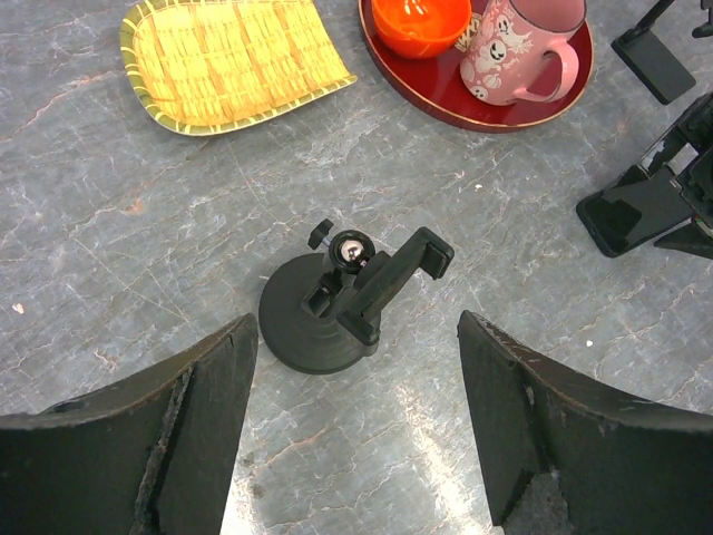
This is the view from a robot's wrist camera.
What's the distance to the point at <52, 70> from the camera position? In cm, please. About 43.0 cm.
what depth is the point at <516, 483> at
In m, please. Approximately 0.094 m.
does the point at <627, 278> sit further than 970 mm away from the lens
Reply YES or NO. NO
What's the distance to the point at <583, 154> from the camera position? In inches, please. Somewhere near 20.7 in.
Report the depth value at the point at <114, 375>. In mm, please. Approximately 363 mm.
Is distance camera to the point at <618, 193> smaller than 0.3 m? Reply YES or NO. NO
